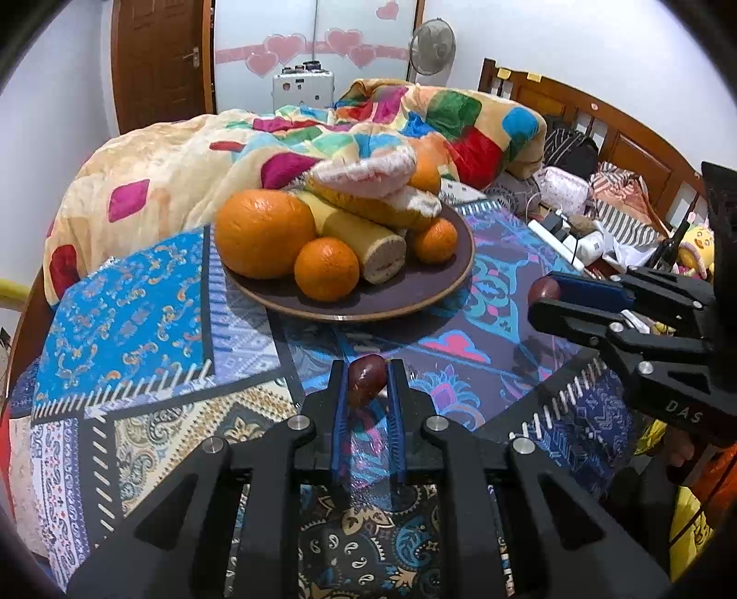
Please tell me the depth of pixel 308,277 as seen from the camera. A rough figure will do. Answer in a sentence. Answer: The distance from the camera to pixel 308,277 is 15 centimetres.
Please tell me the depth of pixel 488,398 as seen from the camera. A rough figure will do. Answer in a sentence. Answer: The distance from the camera to pixel 488,398 is 14 centimetres.
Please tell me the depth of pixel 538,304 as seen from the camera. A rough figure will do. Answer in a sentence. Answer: The distance from the camera to pixel 538,304 is 12 centimetres.
